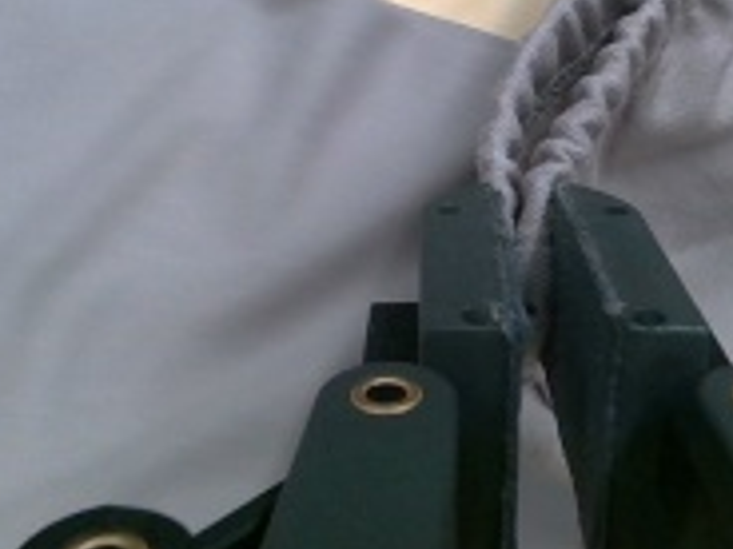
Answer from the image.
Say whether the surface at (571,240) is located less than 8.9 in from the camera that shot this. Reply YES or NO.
YES.
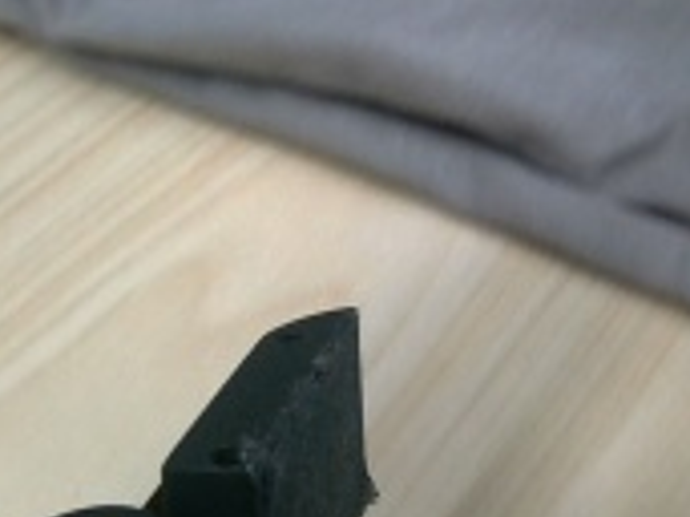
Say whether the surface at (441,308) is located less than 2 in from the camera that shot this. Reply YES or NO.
NO.
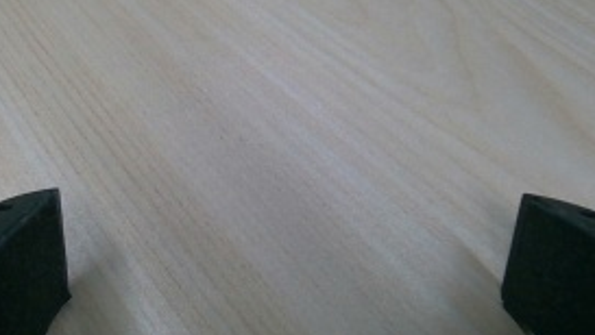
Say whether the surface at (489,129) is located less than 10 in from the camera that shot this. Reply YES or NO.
YES.
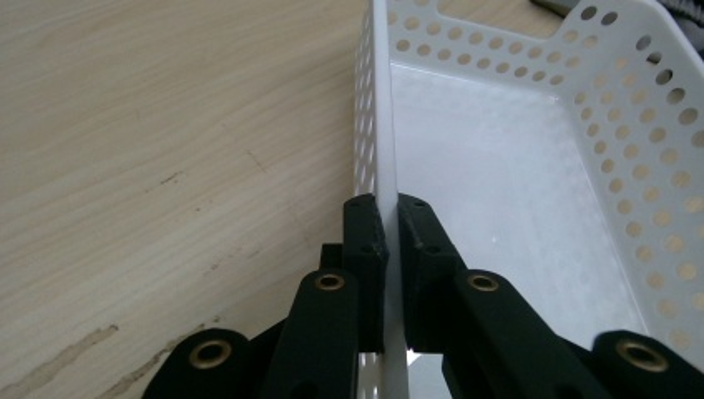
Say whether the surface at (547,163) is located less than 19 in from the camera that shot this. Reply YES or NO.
YES.
